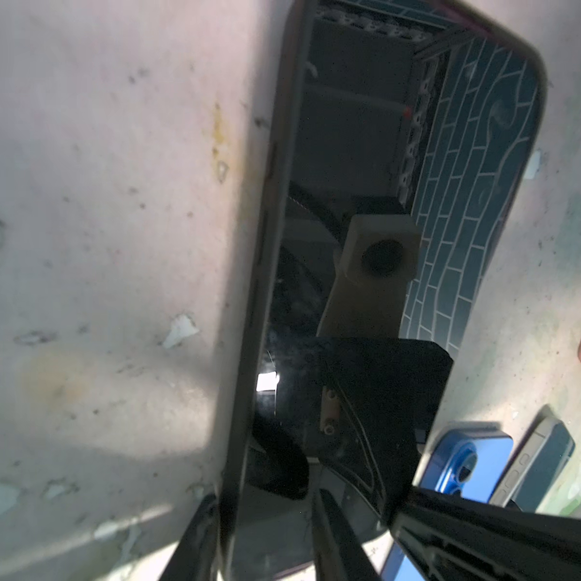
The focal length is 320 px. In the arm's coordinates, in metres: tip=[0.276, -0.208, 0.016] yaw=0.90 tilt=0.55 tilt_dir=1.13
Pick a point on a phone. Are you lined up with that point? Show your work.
Phone: at (366, 150)
Going straight down, the gripper lands at: (256, 497)
Offset right in the picture: about 0.034 m
Offset up in the picture: about 0.089 m
Picture right, in the arm's axes = (cos(yaw), sin(yaw)) = (cos(0.90), sin(0.90)) = (0.622, 0.783)
Picture up, in the arm's axes = (-sin(yaw), cos(yaw)) = (-0.783, 0.622)
Move = offset right * picture right + offset up * picture up = 0.034 * (0.622, 0.783) + 0.089 * (-0.783, 0.622) = (-0.049, 0.082) m
New position = tip + move = (0.276, -0.208) + (-0.049, 0.082) = (0.227, -0.126) m
Length of the move = sqrt((-0.049)^2 + 0.082^2) = 0.096 m
Lined up (within 0.02 m)? 0.096 >= 0.02, so no
